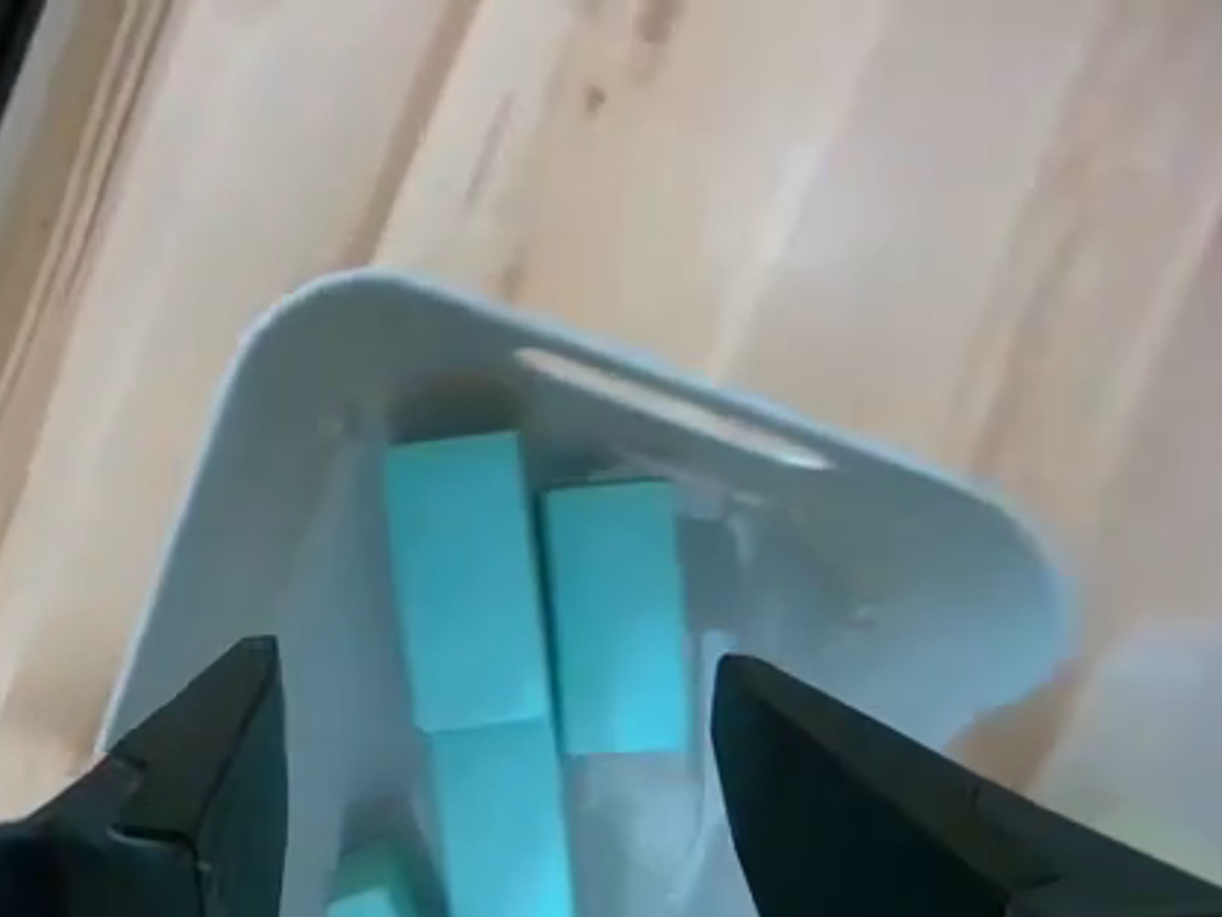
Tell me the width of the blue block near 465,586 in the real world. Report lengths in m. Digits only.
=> 0.03
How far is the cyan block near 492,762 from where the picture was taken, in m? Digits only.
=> 0.21
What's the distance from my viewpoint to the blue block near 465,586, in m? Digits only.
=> 0.20
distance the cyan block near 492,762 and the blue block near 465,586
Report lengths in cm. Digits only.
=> 4
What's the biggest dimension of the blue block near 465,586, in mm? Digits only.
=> 60
